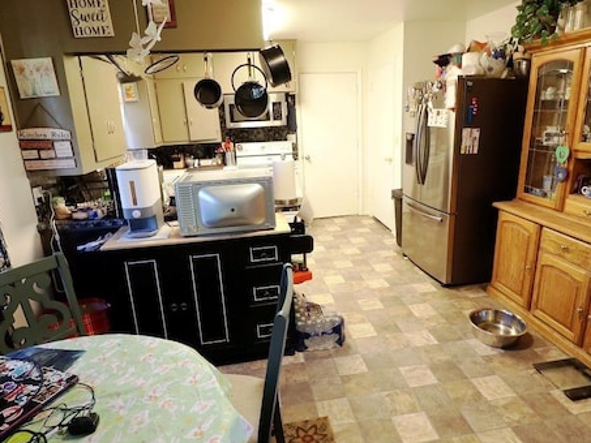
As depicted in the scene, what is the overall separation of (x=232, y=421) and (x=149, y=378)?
0.34 metres

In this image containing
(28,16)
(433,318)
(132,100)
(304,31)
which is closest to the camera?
(28,16)

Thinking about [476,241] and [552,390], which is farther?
[476,241]

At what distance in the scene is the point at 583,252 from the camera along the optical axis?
6.95 ft

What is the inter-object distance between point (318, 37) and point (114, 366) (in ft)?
14.2

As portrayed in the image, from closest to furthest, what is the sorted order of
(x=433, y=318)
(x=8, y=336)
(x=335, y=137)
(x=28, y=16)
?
(x=8, y=336), (x=28, y=16), (x=433, y=318), (x=335, y=137)

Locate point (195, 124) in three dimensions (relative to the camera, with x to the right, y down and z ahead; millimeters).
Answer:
(-1139, -1111, 4272)

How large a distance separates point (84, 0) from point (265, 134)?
279 cm

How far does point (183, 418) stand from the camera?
1008 millimetres

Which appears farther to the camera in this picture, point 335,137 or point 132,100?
point 335,137

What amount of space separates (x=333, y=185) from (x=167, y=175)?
2264 millimetres

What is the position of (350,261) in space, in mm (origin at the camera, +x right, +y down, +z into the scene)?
(581, 415, 3914)

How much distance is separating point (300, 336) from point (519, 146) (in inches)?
89.0

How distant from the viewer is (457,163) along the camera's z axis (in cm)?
289

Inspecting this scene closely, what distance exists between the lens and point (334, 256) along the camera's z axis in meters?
4.07

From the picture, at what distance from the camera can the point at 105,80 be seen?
2.81 metres

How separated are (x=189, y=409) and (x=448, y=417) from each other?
4.77 ft

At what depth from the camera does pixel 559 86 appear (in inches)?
98.0

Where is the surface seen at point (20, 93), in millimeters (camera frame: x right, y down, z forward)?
(-1649, -774, 2278)

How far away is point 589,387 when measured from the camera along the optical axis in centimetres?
201

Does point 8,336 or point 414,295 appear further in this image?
point 414,295

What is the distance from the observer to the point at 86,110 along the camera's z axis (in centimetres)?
251

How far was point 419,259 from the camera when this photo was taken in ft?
11.7
